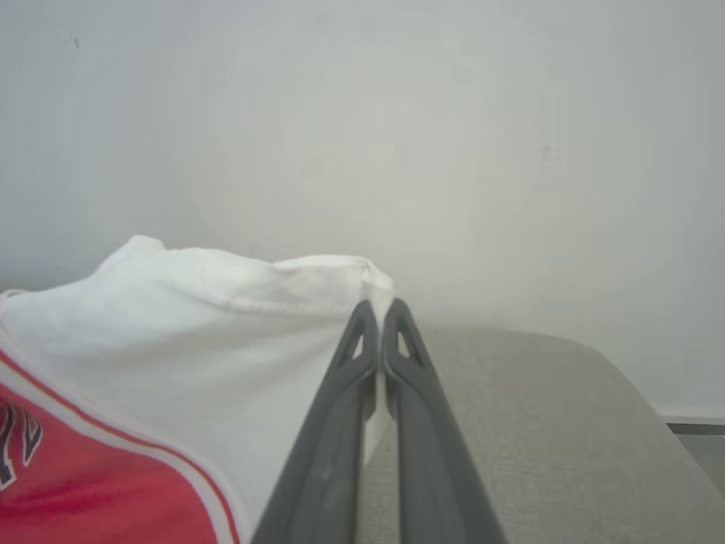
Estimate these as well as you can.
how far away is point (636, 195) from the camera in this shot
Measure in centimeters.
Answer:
50 centimeters.
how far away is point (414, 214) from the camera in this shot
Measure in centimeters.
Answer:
54 centimeters.
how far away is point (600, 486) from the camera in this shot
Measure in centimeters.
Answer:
26 centimeters.
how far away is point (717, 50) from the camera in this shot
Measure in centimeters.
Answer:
41 centimeters.
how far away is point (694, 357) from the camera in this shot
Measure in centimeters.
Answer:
62 centimeters.
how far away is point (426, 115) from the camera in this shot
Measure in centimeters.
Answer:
48 centimeters.
